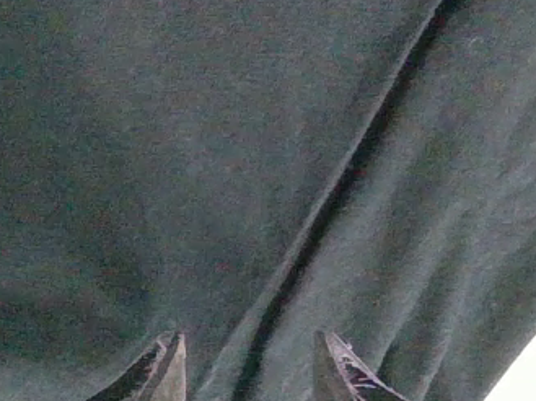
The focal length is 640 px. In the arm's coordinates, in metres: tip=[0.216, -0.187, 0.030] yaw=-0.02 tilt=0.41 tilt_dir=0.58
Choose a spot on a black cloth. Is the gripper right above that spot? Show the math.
Black cloth: at (59, 119)
Where the gripper would land: (221, 300)
Gap right in the image ≈ -0.031 m
Gap up in the image ≈ 0.053 m
Image right, in the arm's axes = (cos(yaw), sin(yaw)) = (cos(-0.02), sin(-0.02)) = (1.000, -0.020)
Image up, in the arm's axes = (-sin(yaw), cos(yaw)) = (0.020, 1.000)
Move = gap right × image right + gap up × image up = -0.031 × (1.000, -0.020) + 0.053 × (0.020, 1.000) = (-0.030, 0.054) m
New position = tip + move = (0.216, -0.187) + (-0.030, 0.054) = (0.186, -0.133) m
Length of the move = √((-0.030)² + 0.054²) = 0.062 m
Lined up (within 0.02 m)? 0.062 ≥ 0.02, so no
